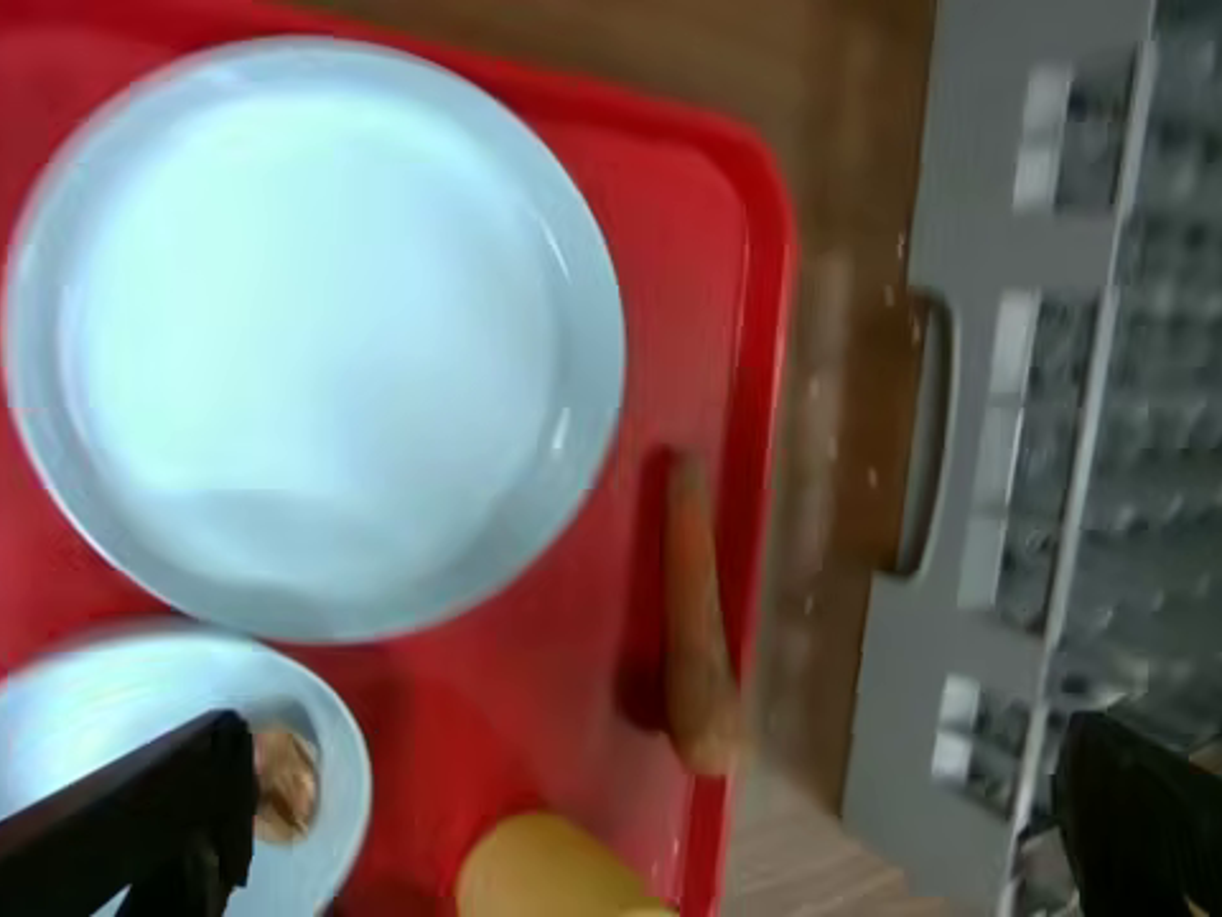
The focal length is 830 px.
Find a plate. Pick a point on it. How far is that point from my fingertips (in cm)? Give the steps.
Where the fingertips would meet: at (652, 754), depth ≈ 9.5 cm
Plate: at (316, 327), depth ≈ 26.5 cm
Forward = object depth − fingertip depth = 26.5 − 9.5 = 17.0 cm
Right of the fingertips ≈ -11.0 cm
Down from the fingertips ≈ -7.7 cm
Straight-line distance = √(forward² + right² + down²) = √(17.0² + (-11.0)² + (-7.7)²) = 21.7 cm
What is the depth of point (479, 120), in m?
0.268
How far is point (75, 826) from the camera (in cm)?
6.7
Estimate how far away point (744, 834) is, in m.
0.434
